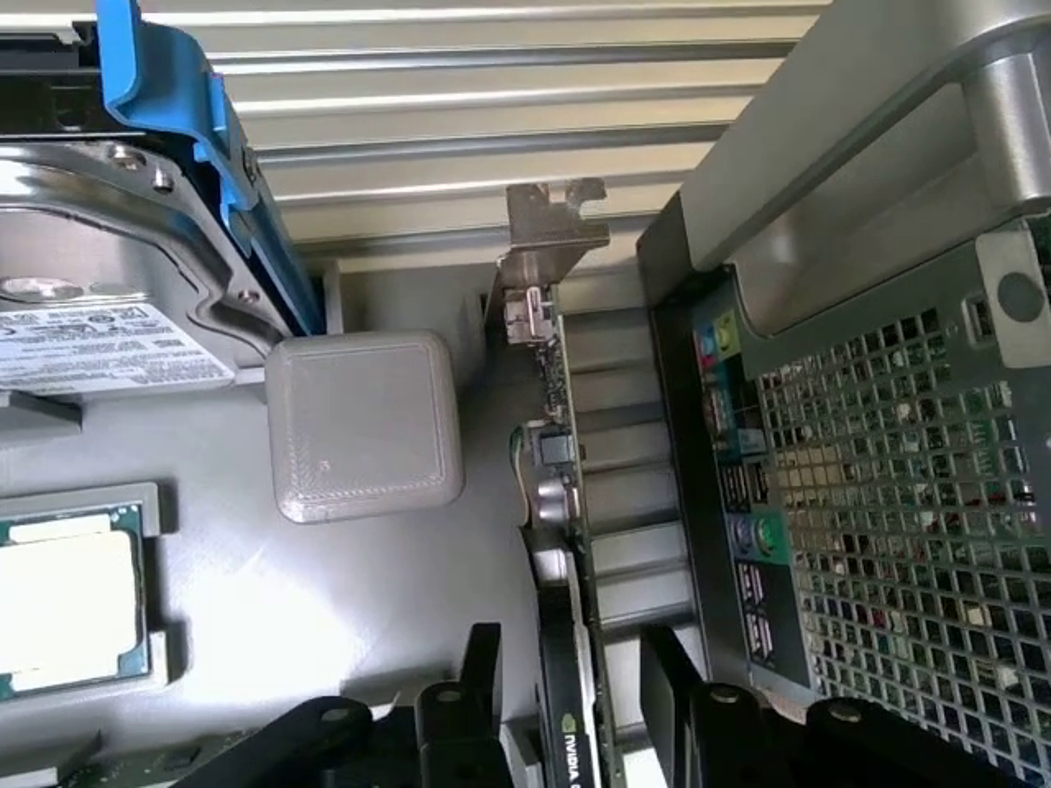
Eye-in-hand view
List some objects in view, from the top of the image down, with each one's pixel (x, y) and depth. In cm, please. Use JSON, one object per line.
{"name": "silver hard drive", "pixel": [107, 248], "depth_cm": 10.9}
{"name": "gray square box", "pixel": [362, 424], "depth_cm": 9.8}
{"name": "computer processor", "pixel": [73, 567], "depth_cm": 20.0}

